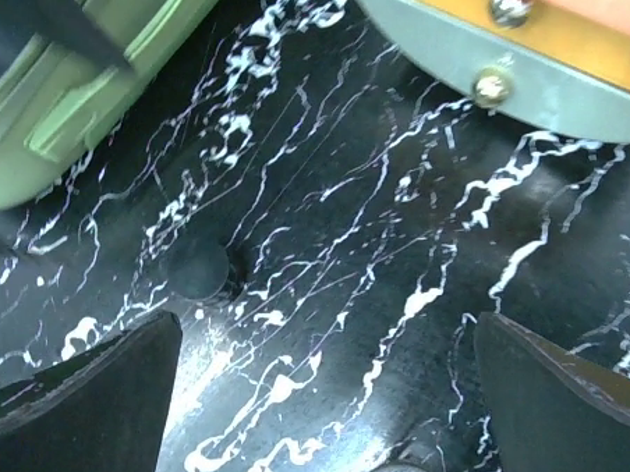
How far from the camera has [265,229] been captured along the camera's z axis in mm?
397

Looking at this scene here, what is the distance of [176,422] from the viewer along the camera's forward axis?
376 millimetres

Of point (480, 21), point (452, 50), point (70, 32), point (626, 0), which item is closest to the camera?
point (626, 0)

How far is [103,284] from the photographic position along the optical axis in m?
0.41

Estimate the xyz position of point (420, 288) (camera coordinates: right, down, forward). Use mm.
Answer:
(71, 36, 363)

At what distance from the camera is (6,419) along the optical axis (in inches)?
3.00

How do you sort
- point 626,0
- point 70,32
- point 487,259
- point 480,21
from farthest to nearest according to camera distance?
1. point 487,259
2. point 480,21
3. point 70,32
4. point 626,0

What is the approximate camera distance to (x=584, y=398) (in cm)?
8.3

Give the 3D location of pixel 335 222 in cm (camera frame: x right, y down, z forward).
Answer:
(1.5, -1.0, 38.8)

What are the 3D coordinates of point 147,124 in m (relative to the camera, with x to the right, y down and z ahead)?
(-0.133, -0.088, 0.440)

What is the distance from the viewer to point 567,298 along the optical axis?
342 millimetres

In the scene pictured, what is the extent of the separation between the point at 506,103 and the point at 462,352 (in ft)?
0.53

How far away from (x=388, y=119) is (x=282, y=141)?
0.262 ft

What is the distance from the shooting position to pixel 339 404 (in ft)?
1.17

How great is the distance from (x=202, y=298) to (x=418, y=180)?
17.3 cm

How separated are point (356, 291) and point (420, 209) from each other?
0.236 feet

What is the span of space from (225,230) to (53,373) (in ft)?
1.01

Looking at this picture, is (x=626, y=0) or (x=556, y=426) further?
(x=626, y=0)

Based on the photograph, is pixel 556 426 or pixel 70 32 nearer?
pixel 556 426

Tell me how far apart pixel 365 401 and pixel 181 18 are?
285mm

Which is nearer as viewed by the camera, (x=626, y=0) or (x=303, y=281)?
(x=626, y=0)

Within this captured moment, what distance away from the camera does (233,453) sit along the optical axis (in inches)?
14.26

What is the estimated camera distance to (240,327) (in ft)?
1.26
